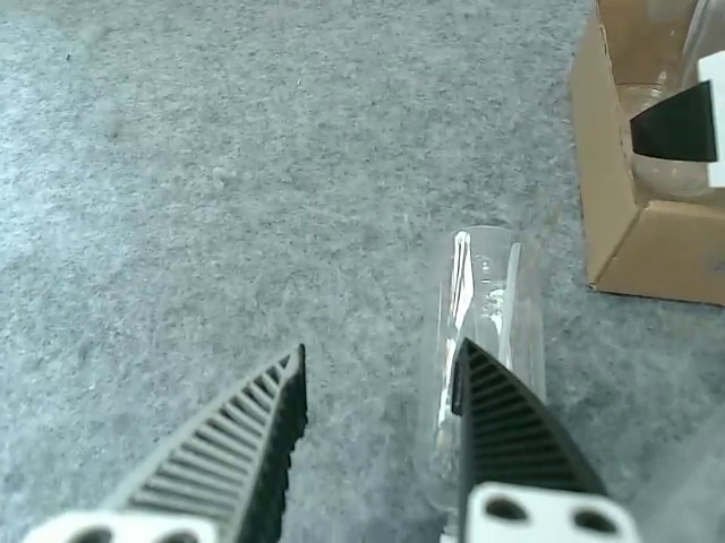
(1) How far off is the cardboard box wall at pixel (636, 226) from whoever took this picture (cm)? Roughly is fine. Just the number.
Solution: 19
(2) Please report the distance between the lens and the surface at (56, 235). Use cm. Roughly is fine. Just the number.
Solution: 23
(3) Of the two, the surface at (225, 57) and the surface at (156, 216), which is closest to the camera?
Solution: surface at (156, 216)
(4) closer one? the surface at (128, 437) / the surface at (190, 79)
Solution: surface at (128, 437)
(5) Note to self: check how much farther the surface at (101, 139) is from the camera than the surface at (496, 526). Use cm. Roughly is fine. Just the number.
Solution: 19
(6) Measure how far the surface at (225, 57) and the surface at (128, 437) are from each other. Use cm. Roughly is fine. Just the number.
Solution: 21
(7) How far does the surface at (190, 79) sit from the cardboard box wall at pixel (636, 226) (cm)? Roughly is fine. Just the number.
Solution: 23
